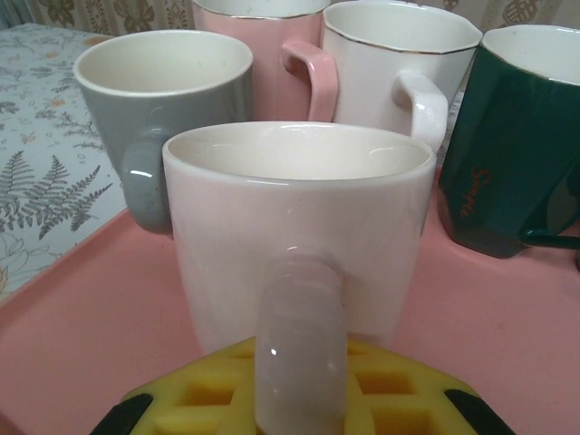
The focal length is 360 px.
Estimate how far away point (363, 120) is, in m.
0.189
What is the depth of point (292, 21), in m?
0.184
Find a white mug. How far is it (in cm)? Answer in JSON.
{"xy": [401, 53], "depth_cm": 15.9}
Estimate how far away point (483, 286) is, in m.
0.200
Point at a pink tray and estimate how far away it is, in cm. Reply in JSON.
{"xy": [100, 326], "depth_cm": 17.5}
